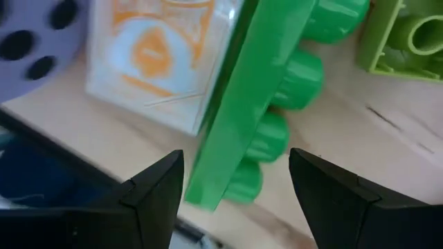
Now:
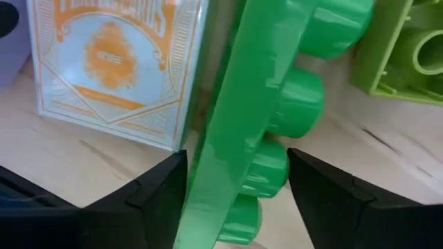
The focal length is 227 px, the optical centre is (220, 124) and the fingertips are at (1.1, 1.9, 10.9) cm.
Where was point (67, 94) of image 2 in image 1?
[114, 80]
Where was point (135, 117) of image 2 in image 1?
[166, 103]
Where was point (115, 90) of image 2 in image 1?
[153, 80]
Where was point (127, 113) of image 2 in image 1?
[160, 100]
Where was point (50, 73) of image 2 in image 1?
[103, 62]
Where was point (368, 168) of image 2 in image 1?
[370, 143]
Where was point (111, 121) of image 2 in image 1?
[147, 105]
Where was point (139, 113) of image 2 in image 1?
[170, 100]
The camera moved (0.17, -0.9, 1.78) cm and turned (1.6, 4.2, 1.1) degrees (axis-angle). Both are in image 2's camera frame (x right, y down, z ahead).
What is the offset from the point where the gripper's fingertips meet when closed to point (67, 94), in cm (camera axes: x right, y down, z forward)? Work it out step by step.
Match in image 1: (114, 80)
Lens distortion: small
Without the rotation = (114, 80) rotated by (-1.6, -4.2, -1.1) degrees = (93, 87)
Shift in x = 93 - 67 = 26 px
Pixels from centre = 93 - 220 = -127 px
Depth = (focal length * move right - pixels from centre * move ahead) / shift = (227 * 0.17 - (-127) * 1.78) / 26 = (38.59 - (-226.06)) / 26 = 264.65 / 26 = 10.2 cm
Right of the camera = (x - centre x) * depth / focal length = (67 - 220) * 10.2 / 227 = -6.9 cm
Down from the camera = (y - centre y) * depth / focal length = (94 - 124) * 10.2 / 227 = -1.3 cm
From the fingertips = (right, down, depth) - fingertips = (-6.9, -1.3, 10.2) - (1.1, 1.9, 10.9) = (-8.0, -3.2, -0.7) cm
Is that point where the fingertips would close? no
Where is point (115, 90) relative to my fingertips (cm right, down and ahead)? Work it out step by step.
Match in image 1: (153, 80)
Lens distortion: small
Without the rotation = (153, 80) rotated by (-1.6, -4.2, -1.1) degrees = (134, 87)
Shift in x = 134 - 115 = 19 px
Pixels from centre = 134 - 220 = -86 px
Depth = (focal length * move right - pixels from centre * move ahead) / shift = (227 * 0.17 - (-86) * 1.78) / 19 = (38.59 - (-153.08)) / 19 = 191.67 / 19 = 10.1 cm
Right of the camera = (x - centre x) * depth / focal length = (115 - 220) * 10.1 / 227 = -4.7 cm
Down from the camera = (y - centre y) * depth / focal length = (90 - 124) * 10.1 / 227 = -1.5 cm
From the fingertips = (right, down, depth) - fingertips = (-4.7, -1.5, 10.1) - (1.1, 1.9, 10.9) = (-5.8, -3.4, -0.8) cm
Is that point where the fingertips would close? no
